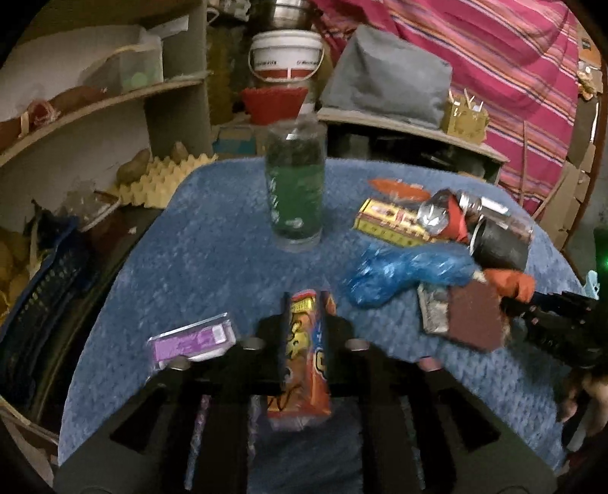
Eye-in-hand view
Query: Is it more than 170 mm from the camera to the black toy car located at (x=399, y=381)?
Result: I don't see a black toy car.
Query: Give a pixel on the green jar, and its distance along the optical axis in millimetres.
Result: (x=296, y=194), 209 mm
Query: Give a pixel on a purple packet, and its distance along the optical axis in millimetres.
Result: (x=194, y=340), 154 mm
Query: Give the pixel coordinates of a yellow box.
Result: (x=391, y=222)
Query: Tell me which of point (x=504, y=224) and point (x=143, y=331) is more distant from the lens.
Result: Point (x=504, y=224).
